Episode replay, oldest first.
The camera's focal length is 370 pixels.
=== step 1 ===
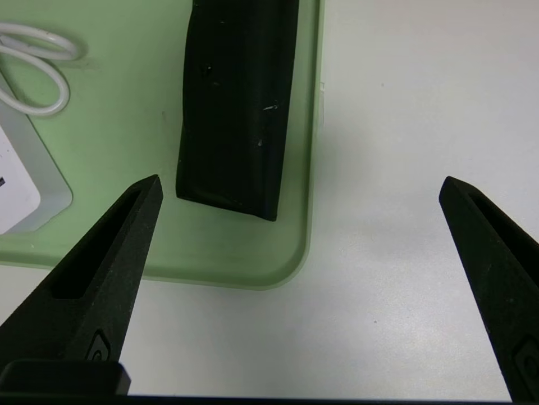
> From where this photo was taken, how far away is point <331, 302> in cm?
roughly 24.9 centimetres
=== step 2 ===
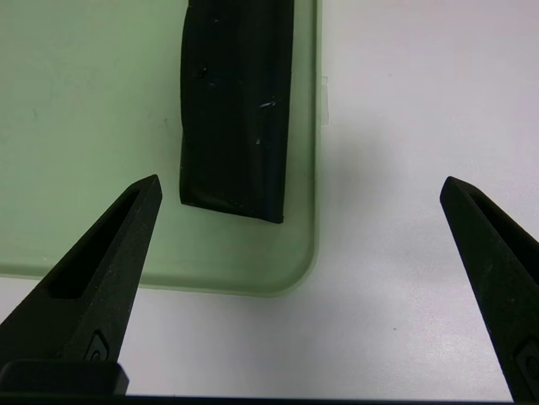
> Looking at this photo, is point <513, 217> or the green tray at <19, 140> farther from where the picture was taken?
the green tray at <19, 140>
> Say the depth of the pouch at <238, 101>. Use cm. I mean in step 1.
roughly 21.2 centimetres
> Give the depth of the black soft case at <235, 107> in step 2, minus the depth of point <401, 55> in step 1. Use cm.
-3.2 centimetres
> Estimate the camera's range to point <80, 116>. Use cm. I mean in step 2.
roughly 27.1 centimetres
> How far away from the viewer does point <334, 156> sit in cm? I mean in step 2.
roughly 23.3 centimetres
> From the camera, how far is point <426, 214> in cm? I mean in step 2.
roughly 22.1 centimetres
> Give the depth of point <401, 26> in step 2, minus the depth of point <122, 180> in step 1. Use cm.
-4.2 centimetres
